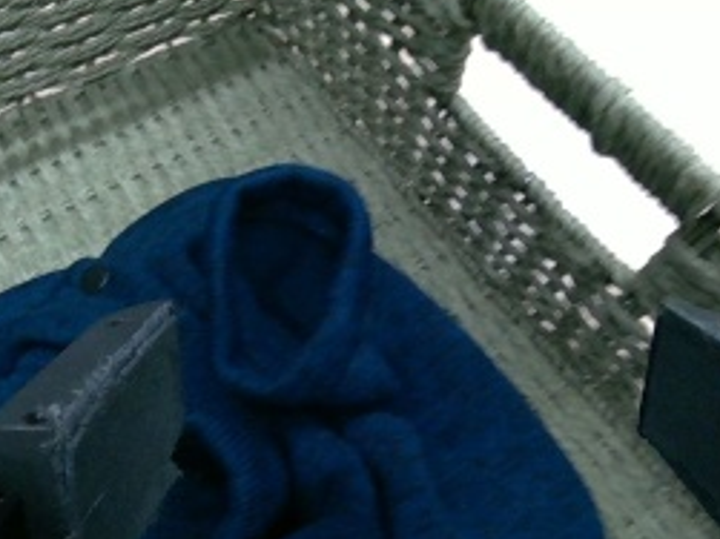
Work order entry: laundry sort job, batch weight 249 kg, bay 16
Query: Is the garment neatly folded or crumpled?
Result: Crumpled
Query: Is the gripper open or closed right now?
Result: The gripper is open, with its two jaws well apart.
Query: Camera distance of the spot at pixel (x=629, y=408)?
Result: 20.9cm
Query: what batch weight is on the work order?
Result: 249 kg
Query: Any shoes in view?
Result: No, there are no shoes in view.
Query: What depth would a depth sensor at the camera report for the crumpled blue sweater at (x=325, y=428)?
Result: 16.5cm
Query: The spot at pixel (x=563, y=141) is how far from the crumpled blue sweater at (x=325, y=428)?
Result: 19.7cm
